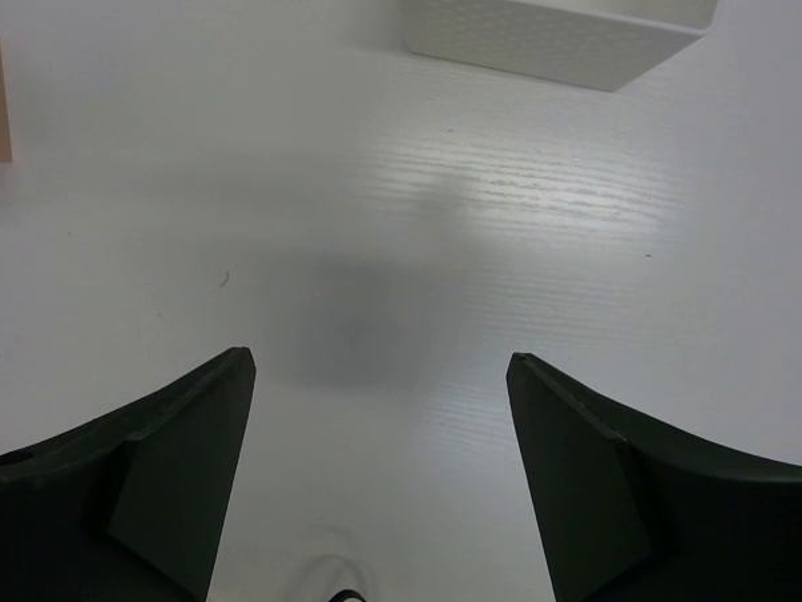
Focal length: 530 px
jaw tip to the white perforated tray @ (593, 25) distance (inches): 6.2
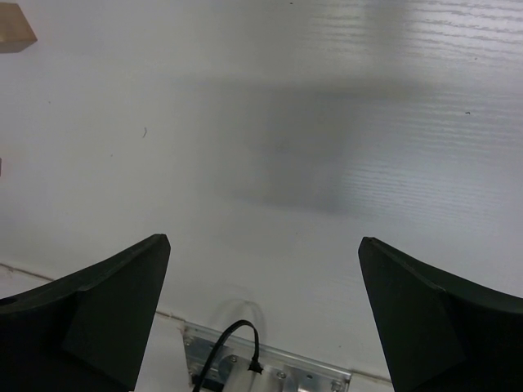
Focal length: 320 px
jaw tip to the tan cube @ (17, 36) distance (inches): 11.3
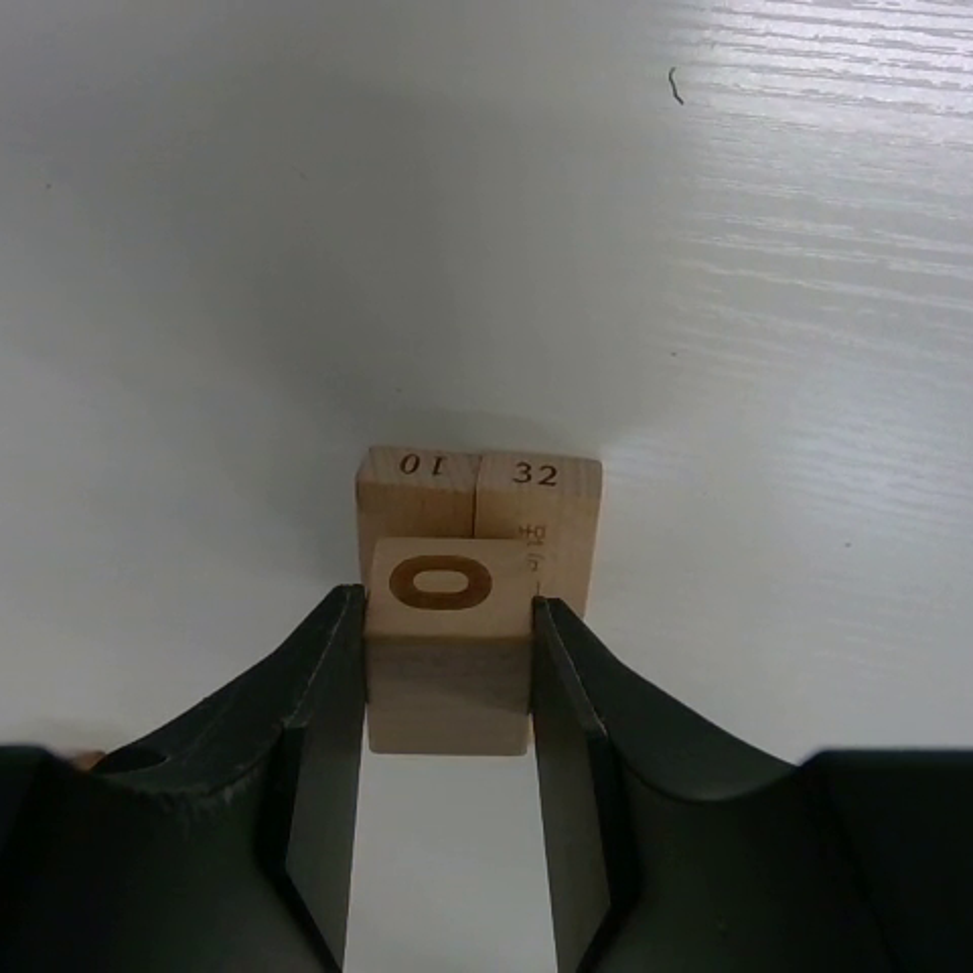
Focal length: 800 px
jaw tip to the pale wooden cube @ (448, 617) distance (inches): 0.5
